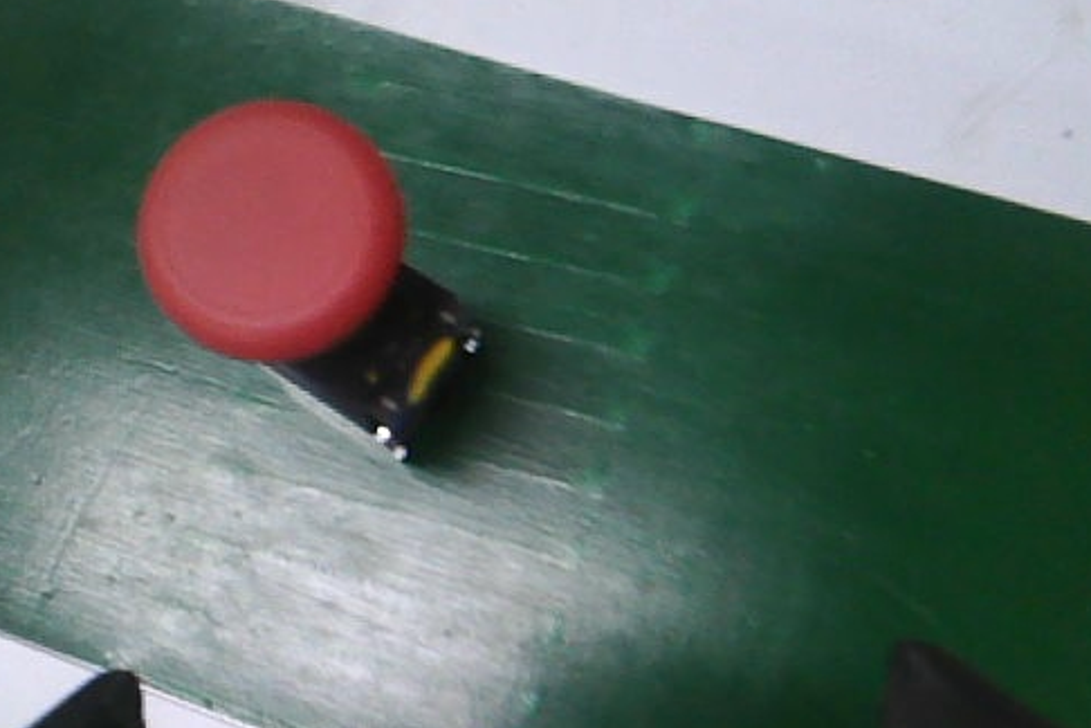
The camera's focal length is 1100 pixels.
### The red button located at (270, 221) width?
35 mm

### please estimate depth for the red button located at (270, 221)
144 mm

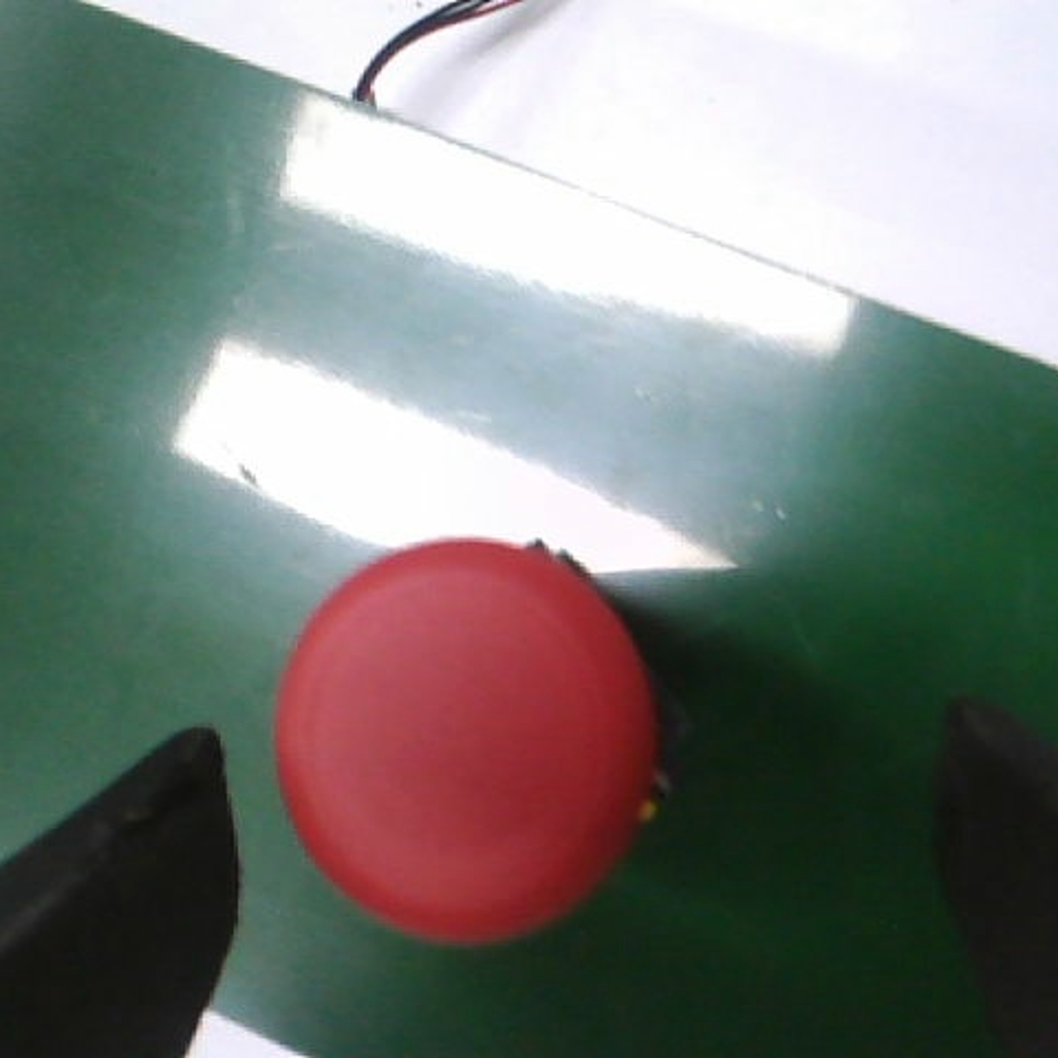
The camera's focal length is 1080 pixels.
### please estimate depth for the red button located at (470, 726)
106 mm

